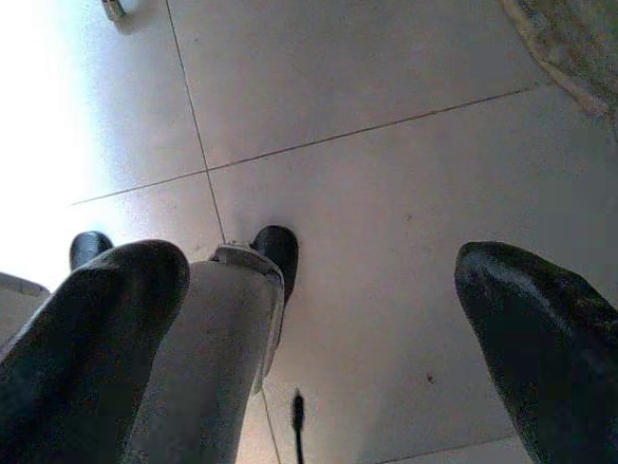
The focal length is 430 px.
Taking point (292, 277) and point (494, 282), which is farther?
point (292, 277)

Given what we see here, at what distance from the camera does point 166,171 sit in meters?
0.625

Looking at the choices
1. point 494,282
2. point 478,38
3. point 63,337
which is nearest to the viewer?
point 63,337

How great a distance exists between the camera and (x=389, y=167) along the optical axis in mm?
619

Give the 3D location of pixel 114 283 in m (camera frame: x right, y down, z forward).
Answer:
(-0.034, 0.009, 0.073)

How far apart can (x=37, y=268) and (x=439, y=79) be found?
2.178 feet

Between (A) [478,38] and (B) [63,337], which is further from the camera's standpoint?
(A) [478,38]

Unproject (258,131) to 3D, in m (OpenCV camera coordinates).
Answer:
(-0.074, -0.145, 0.614)

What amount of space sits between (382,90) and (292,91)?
12.9 cm

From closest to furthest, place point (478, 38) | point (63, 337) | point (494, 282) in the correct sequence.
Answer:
point (63, 337) < point (494, 282) < point (478, 38)

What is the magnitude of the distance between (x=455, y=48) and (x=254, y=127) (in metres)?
0.308

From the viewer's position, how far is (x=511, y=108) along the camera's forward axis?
2.015ft

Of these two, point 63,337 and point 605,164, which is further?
point 605,164

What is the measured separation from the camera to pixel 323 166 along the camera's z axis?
0.619m

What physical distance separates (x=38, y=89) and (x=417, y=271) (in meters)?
0.624

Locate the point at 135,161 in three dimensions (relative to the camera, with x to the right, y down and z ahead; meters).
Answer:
(-0.256, -0.104, 0.625)

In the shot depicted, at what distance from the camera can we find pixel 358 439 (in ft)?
2.220

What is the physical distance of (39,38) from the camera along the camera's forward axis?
2.019 ft

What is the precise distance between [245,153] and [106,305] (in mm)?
567

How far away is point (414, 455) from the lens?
0.657 meters

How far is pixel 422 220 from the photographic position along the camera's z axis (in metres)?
0.627

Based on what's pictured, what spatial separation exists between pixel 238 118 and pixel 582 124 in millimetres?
496

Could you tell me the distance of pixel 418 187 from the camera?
62.2 centimetres
